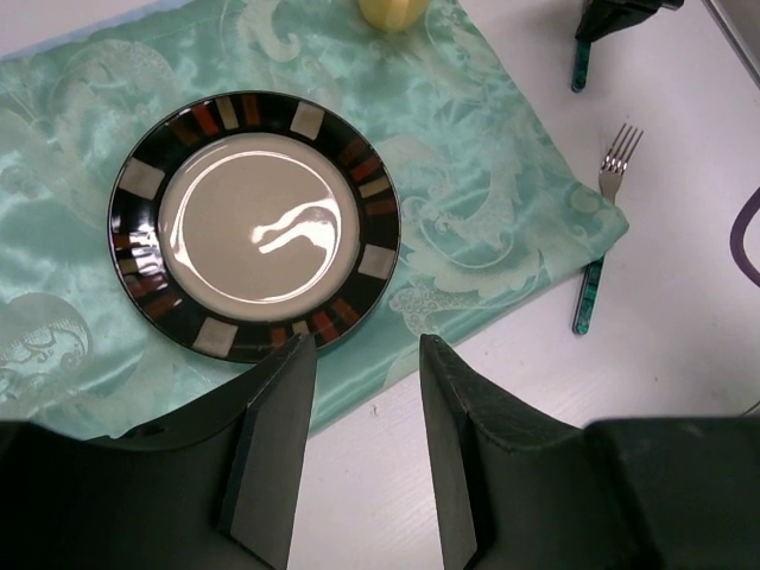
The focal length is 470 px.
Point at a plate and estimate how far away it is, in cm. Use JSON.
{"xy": [254, 226], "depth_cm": 37.7}
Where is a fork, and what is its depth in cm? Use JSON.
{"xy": [624, 145], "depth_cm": 47.0}
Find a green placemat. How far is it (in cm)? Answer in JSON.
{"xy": [500, 220], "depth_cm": 42.5}
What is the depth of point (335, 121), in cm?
39.2
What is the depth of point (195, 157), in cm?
37.6
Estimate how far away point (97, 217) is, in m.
0.362
